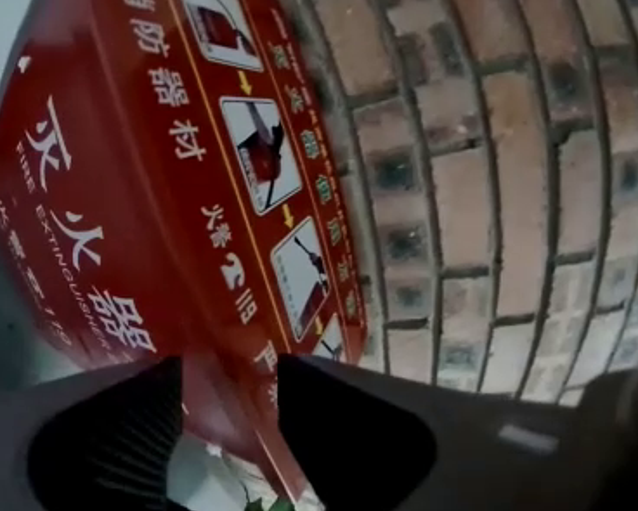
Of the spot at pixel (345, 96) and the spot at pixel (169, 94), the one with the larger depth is the spot at pixel (345, 96).
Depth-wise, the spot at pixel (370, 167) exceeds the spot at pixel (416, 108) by 0.035m.
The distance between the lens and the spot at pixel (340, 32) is 0.203m.
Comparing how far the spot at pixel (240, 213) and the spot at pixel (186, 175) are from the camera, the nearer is the spot at pixel (186, 175).
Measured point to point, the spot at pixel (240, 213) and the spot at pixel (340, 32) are 0.217m apart.
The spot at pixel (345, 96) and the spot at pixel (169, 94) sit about 0.194m from each other.
